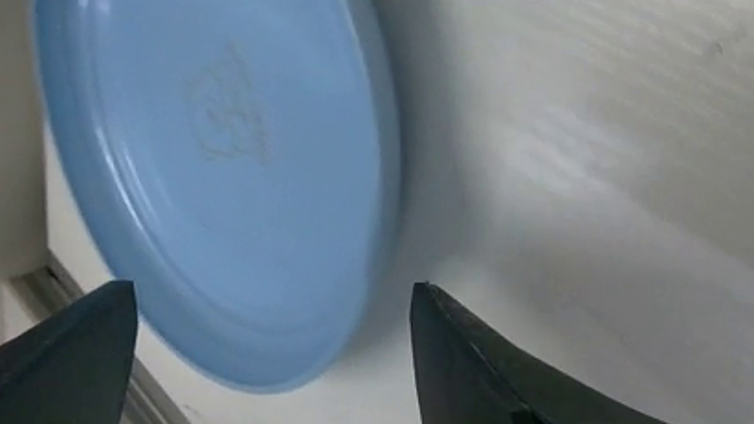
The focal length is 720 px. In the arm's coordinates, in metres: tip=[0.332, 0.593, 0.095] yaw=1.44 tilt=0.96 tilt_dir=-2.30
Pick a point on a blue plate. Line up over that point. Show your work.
Blue plate: at (215, 65)
Where the gripper would land: (472, 217)
Gap right in the picture ≈ -0.105 m
Gap up in the picture ≈ 0.025 m
Picture right, in the arm's axes = (cos(yaw), sin(yaw)) = (cos(1.44), sin(1.44)) = (0.130, 0.991)
Picture up, in the arm's axes = (-sin(yaw), cos(yaw)) = (-0.991, 0.130)
Move = gap right * picture right + gap up * picture up = -0.105 * (0.130, 0.991) + 0.025 * (-0.991, 0.130) = (-0.038, -0.101) m
Target = tip + move = (0.332, 0.593) + (-0.038, -0.101) = (0.294, 0.492) m
Length of the move = sqrt((-0.038)^2 + (-0.101)^2) = 0.108 m
Lined up to begin with (within 0.02 m)? 0.108 >= 0.02, so no
